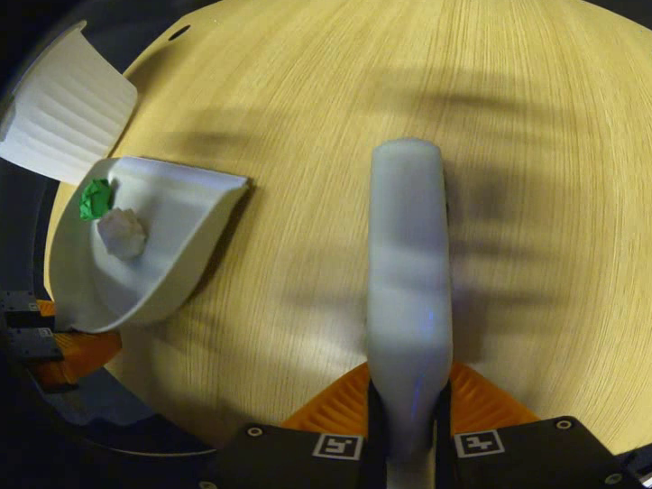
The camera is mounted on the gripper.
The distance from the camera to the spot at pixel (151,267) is 23.0cm.
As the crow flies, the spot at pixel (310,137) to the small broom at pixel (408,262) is 12.7cm.
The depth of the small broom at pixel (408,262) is 10.8cm.
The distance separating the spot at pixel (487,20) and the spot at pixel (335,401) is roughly 32.7cm.
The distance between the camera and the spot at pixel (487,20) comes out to 15.0cm.
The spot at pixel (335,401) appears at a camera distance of 10.1cm.
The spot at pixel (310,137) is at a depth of 18.6cm.
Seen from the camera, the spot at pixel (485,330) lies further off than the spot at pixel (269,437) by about 6.3cm.
